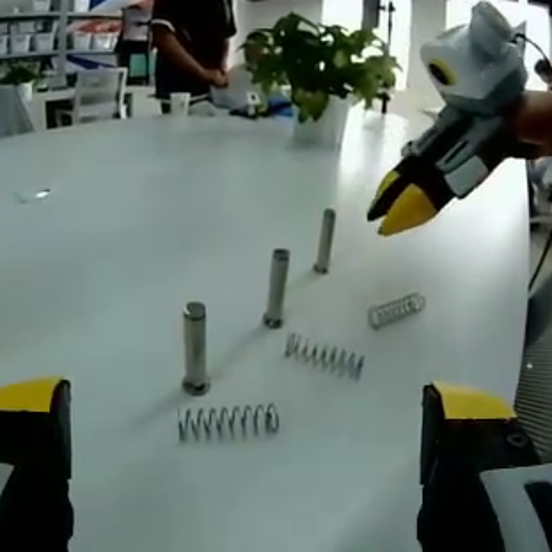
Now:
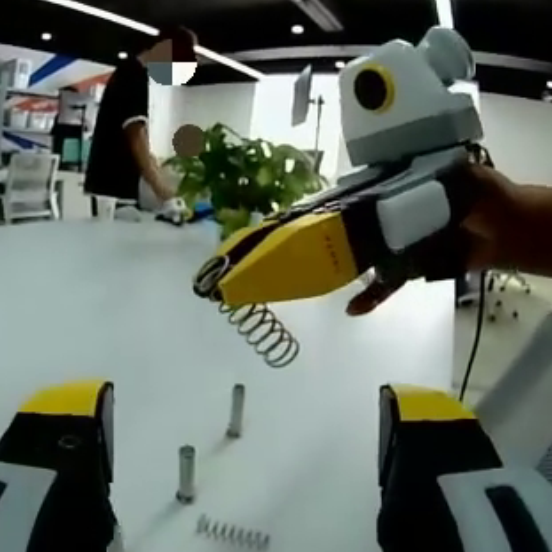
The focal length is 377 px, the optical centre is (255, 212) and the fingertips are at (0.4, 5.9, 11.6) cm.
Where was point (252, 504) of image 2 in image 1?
[344, 330]
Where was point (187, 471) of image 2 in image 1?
[278, 283]
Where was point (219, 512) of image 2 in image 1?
[309, 334]
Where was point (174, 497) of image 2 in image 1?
[261, 322]
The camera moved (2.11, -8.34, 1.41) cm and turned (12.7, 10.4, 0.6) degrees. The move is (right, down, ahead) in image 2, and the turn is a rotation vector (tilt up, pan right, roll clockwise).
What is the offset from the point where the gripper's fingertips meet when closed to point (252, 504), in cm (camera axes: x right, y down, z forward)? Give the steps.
Same point in image 1: (344, 330)
Lens distortion: too large to triangulate
Depth ≈ 22.6 cm
Right of the camera ≈ -0.2 cm
Down from the camera ≈ 22.5 cm
Offset = (right, down, depth) − fingertips = (-0.2, 22.5, 22.6) − (0.4, 5.9, 11.6) = (-0.6, 16.6, 11.0) cm
Between the fingers? no
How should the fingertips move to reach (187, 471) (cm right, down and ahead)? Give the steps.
Same point in image 1: (278, 283)
Lens distortion: too large to triangulate
Depth ≈ 21.7 cm
Right of the camera ≈ -4.8 cm
Down from the camera ≈ 18.2 cm
Offset = (right, down, depth) − fingertips = (-4.8, 18.2, 21.7) − (0.4, 5.9, 11.6) = (-5.2, 12.3, 10.1) cm
Between the fingers? no
